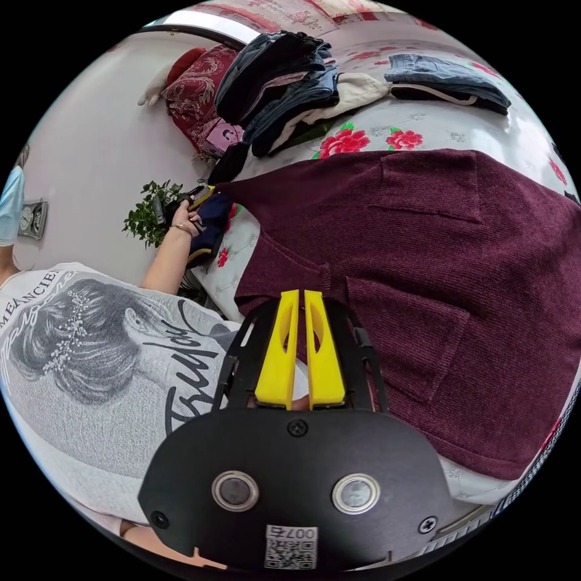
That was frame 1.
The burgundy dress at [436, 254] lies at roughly 21 cm from the camera.
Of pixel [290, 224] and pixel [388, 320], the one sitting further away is pixel [290, 224].
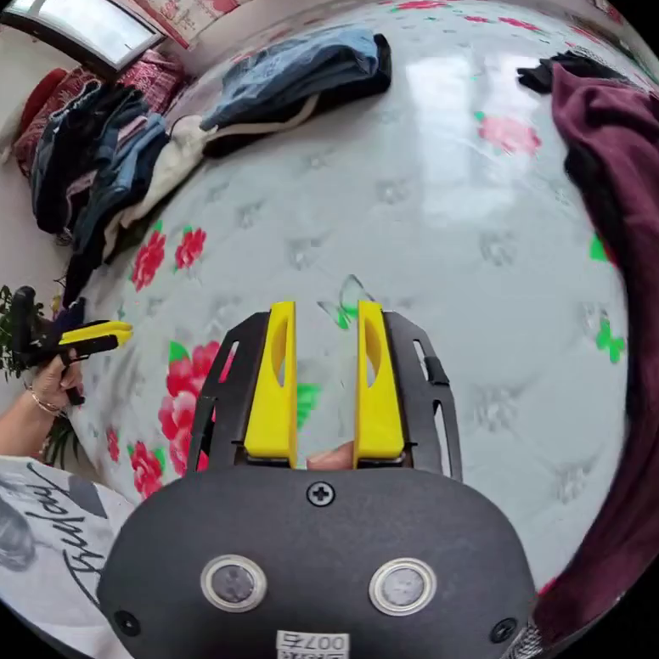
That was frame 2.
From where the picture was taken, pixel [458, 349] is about 21 cm away.
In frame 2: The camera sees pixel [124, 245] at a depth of 55 cm.
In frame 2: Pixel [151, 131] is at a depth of 42 cm.
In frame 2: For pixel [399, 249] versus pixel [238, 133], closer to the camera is pixel [399, 249].
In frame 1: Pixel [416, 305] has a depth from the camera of 22 cm.
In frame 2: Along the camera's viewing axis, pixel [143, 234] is 52 cm out.
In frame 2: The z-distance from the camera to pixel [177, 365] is 33 cm.
